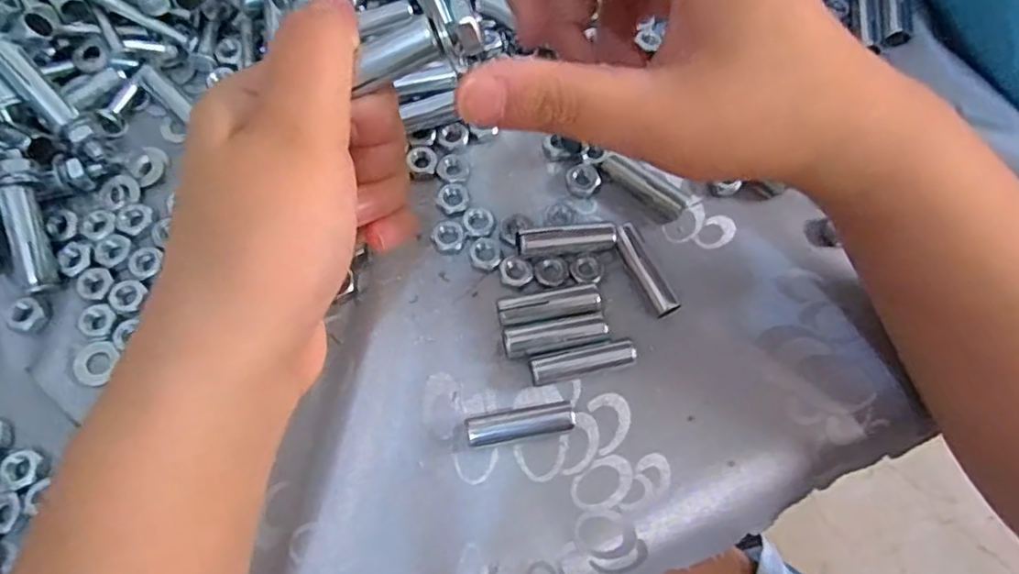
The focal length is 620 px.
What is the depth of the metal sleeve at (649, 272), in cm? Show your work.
Edges: (618, 227), (670, 313)
True size ≈ 4.0 cm
Size in pixels = √((670 - 618)² + (313 - 227)²) = 100 px
Distance from the camera = focal length × true size / size in pixels = 620 × 4.0 / 100 = 24.8 cm
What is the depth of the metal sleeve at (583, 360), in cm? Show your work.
Edges: (531, 373), (635, 348)
True size ≈ 4.0 cm
Size in pixels = √((635 - 531)² + (373 - 348)²) = 107 px
Distance from the camera = focal length × true size / size in pixels = 620 × 4.0 / 107 = 23.2 cm
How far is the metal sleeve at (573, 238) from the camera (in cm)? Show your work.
Edges: (518, 244), (617, 235)
True size ≈ 3.9 cm
Size in pixels = √((617 - 518)² + (244 - 235)²) = 99 px
Distance from the camera = focal length × true size / size in pixels = 620 × 3.9 / 99 = 24.4 cm
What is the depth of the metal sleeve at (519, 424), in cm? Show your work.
Edges: (466, 433), (574, 413)
True size ≈ 4.0 cm
Size in pixels = √((574 - 466)² + (433 - 413)²) = 110 px
Distance from the camera = focal length × true size / size in pixels = 620 × 4.0 / 110 = 22.5 cm
